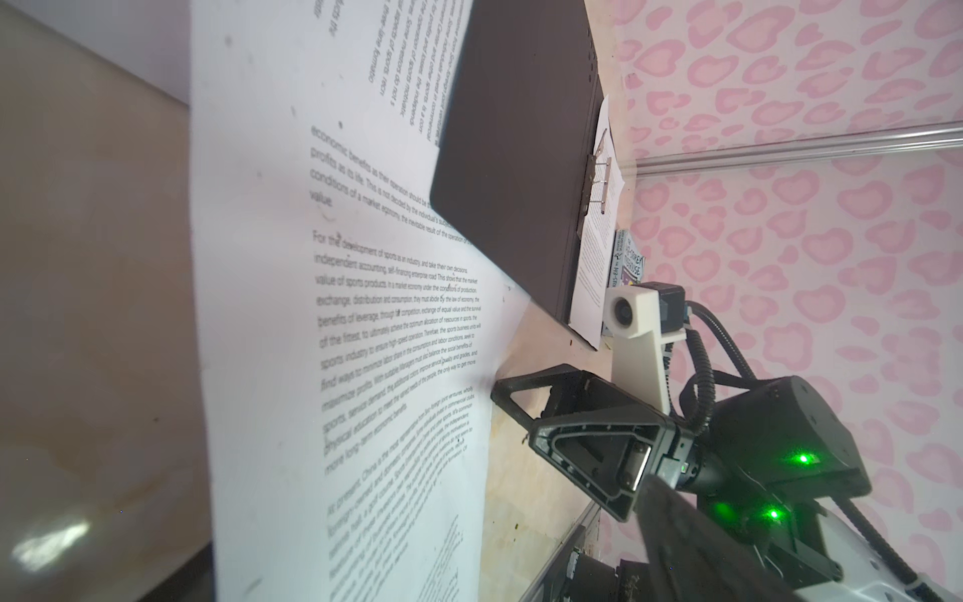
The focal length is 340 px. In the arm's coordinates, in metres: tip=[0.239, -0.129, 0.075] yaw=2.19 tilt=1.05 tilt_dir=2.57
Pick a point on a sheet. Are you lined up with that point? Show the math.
Sheet: pixel (291, 365)
Where the gripper would land if lowered vertically: (316, 430)
Offset right in the picture ≈ -0.008 m
Offset up in the picture ≈ 0.027 m
Picture right, in the arm's axes = (cos(yaw), sin(yaw)) = (cos(2.19), sin(2.19)) = (-0.580, 0.814)
Picture up, in the arm's axes = (-sin(yaw), cos(yaw)) = (-0.814, -0.580)
Move = offset right × picture right + offset up × picture up = -0.008 × (-0.580, 0.814) + 0.027 × (-0.814, -0.580) = (-0.017, -0.022) m
Goal = tip + move = (0.239, -0.129) + (-0.017, -0.022) = (0.222, -0.151) m
Length of the move = √((-0.017)² + (-0.022)²) = 0.028 m
Lined up (within 0.02 m)? 0.028 ≥ 0.02, so no
